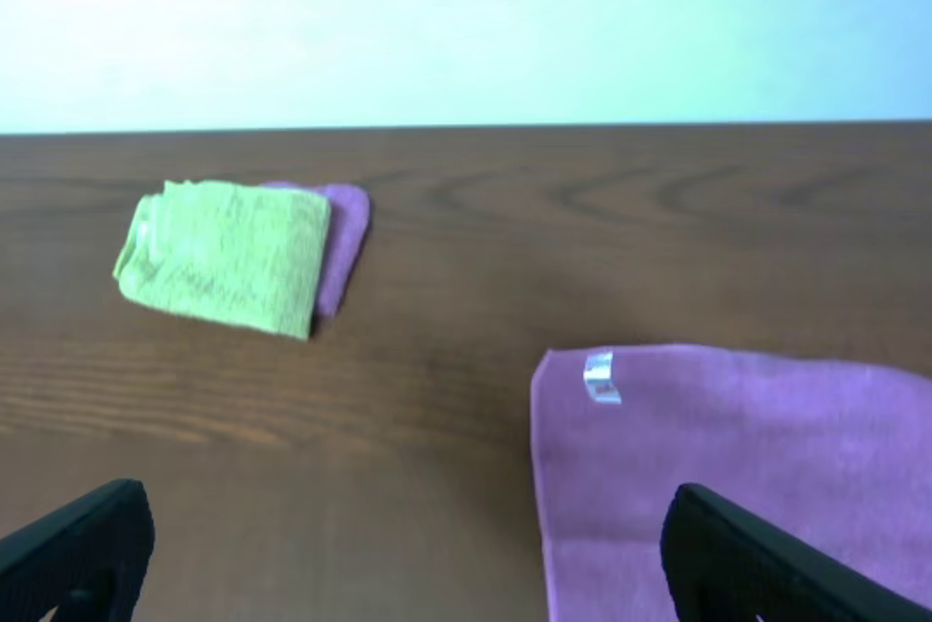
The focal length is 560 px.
Prompt: Would lifting the lime-green cloth at pixel (221, 253) straight up in the picture leave it on the right side of the image?
Response: No

Prompt: If the goal is to get the lilac cloth at pixel (813, 437) farther from the photo's vertical midline, should I tap its right or left side?
Response: Left

Prompt: Does the lilac cloth at pixel (813, 437) appear somewhere other than right of the photo's centre?
Response: No

